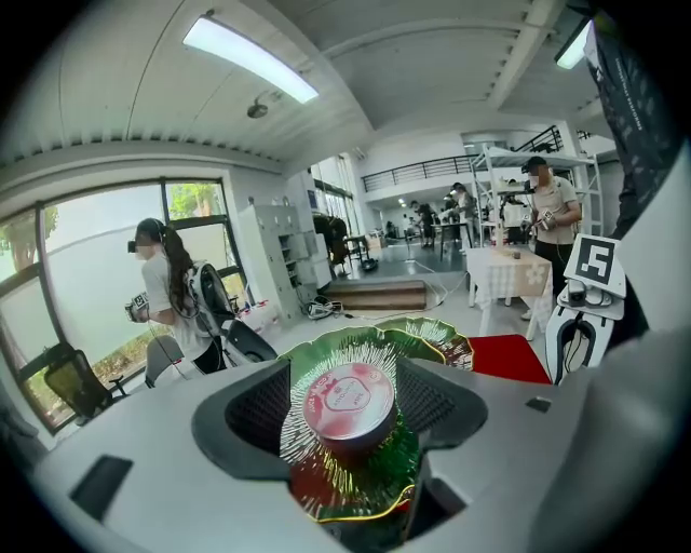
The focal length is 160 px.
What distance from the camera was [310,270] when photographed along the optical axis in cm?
277.4

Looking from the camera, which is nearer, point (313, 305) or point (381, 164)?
point (313, 305)

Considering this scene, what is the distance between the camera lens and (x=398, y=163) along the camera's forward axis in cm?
492.5

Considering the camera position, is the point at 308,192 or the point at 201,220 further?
the point at 308,192

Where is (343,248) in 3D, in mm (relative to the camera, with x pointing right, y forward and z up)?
(11, 3619, 680)

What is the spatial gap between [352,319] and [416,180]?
213.33 inches

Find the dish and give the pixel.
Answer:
[367, 344]

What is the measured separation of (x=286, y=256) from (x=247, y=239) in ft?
2.18

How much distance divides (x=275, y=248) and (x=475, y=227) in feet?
12.15

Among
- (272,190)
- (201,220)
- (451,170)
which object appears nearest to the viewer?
(201,220)

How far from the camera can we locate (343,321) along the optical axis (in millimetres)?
2326

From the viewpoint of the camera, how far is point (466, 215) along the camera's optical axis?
8.823 feet

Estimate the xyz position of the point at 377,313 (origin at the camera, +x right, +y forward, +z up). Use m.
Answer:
(0.491, 2.307, -0.502)

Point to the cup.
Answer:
(349,402)

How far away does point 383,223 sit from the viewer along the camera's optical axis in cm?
560.5

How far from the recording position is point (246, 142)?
1.81m

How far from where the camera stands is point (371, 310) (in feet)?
7.97

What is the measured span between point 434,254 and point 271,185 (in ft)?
12.55

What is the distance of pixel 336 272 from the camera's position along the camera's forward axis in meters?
4.26
